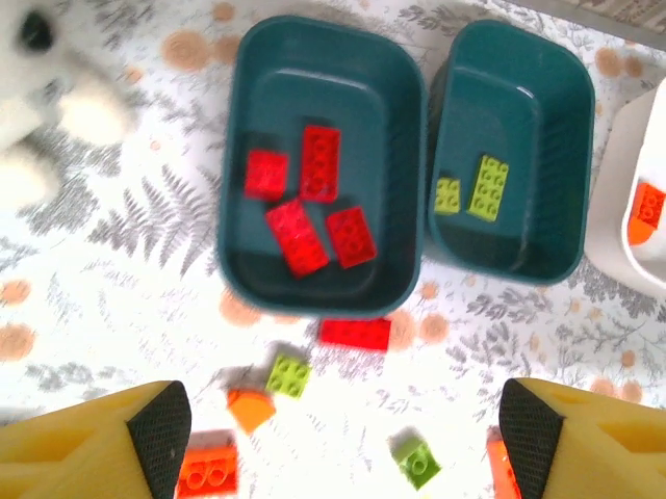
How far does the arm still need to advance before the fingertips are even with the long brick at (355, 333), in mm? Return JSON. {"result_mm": 225}
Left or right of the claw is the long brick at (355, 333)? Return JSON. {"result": "right"}
